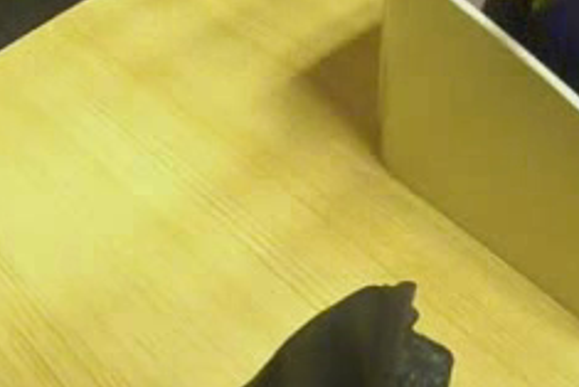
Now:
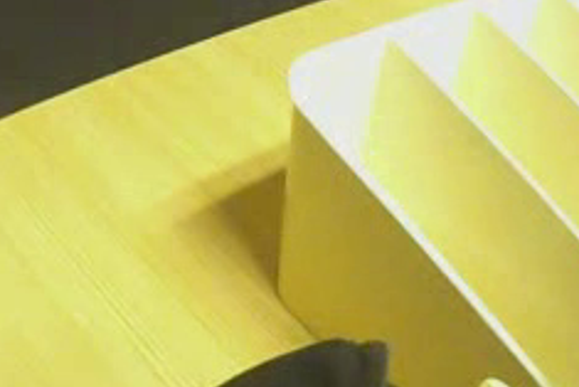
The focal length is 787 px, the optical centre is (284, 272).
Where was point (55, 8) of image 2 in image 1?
out of view
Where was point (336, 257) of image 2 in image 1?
[449, 113]
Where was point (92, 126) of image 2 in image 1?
[147, 20]
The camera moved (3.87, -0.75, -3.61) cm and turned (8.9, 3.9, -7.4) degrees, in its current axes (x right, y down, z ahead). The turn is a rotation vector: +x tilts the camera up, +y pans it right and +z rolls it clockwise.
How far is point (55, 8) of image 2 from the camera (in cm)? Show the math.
Match in image 1: out of view, so can't triangulate
Estimated depth ≈ 55.3 cm
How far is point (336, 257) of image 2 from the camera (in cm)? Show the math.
Match in image 1: (449, 113)
Lens distortion: too large to triangulate
Estimated depth ≈ 45.0 cm
